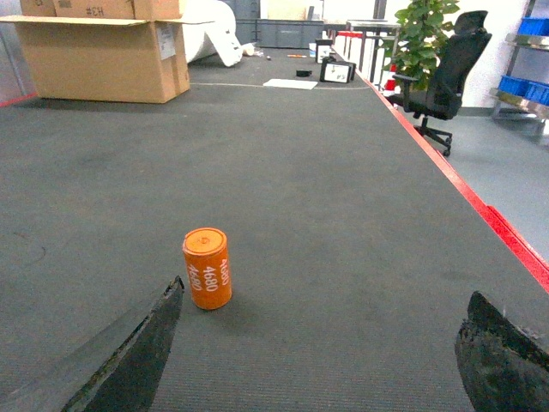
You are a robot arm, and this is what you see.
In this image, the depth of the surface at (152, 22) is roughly 40.7 in.
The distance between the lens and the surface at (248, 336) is 13.9 in.
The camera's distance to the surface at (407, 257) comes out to 18.6 in.
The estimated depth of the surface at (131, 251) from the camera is 18.3 in.
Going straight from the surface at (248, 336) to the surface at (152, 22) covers 40.9 in.
